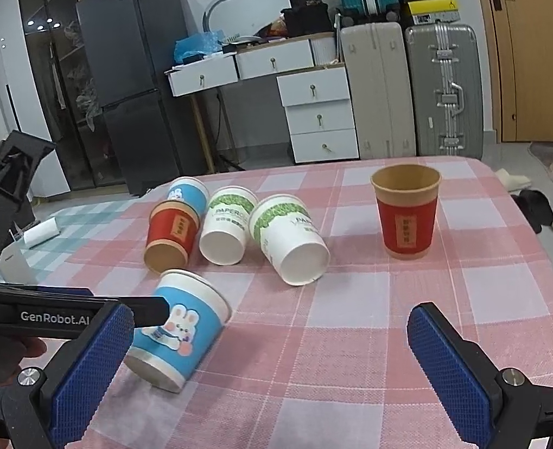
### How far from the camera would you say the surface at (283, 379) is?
24.8 cm.

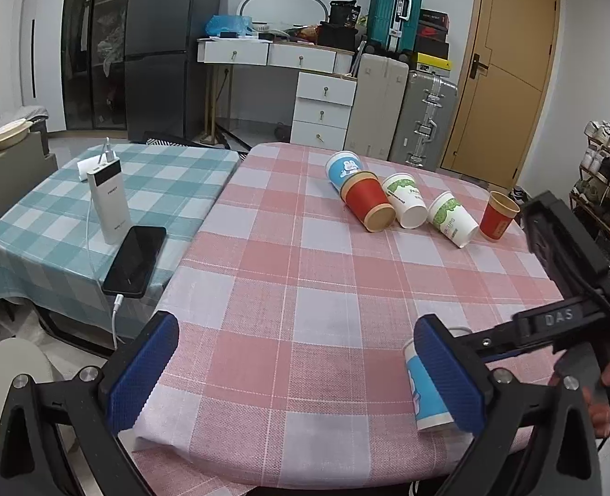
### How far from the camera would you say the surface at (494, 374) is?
6.9 cm.

